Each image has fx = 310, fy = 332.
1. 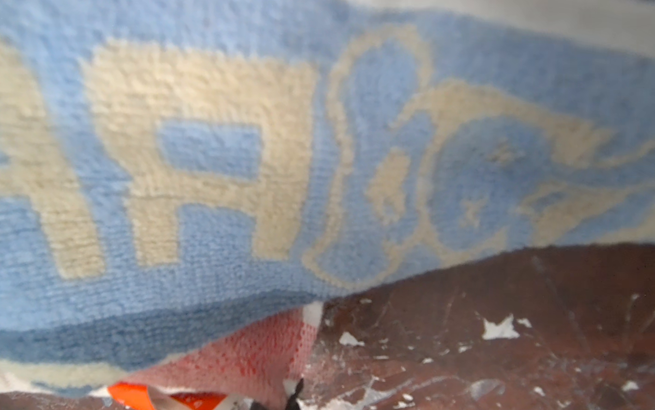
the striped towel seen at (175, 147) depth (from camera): 5 cm
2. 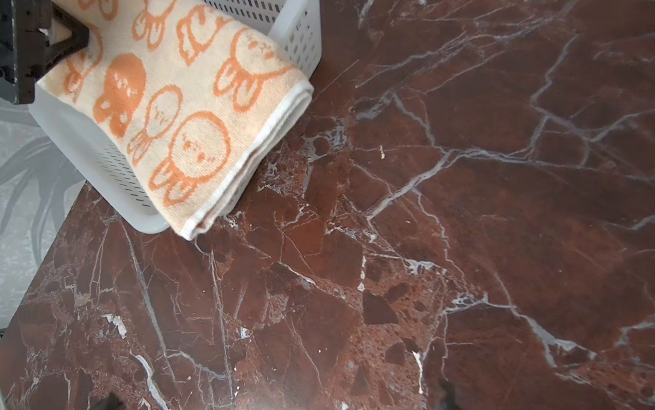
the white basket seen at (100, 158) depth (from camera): 30 cm
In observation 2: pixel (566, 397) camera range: 21 cm
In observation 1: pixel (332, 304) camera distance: 11 cm
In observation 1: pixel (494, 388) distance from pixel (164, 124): 13 cm
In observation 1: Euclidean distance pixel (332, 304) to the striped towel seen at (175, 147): 7 cm
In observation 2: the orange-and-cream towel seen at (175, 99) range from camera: 23 cm
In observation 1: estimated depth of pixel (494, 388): 12 cm
